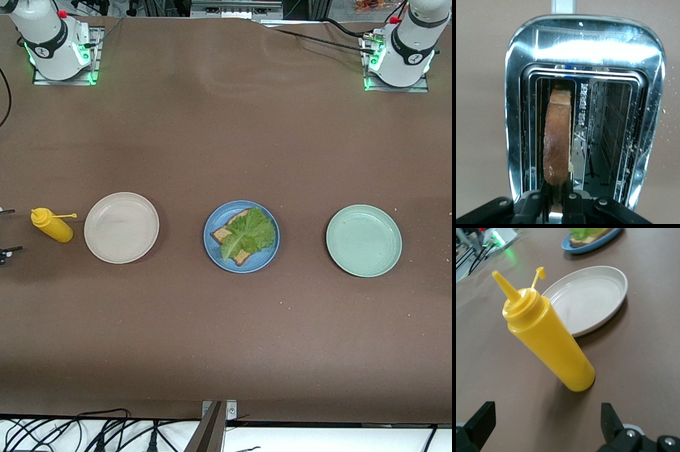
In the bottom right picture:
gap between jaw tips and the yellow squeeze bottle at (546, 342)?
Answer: 2.3 inches
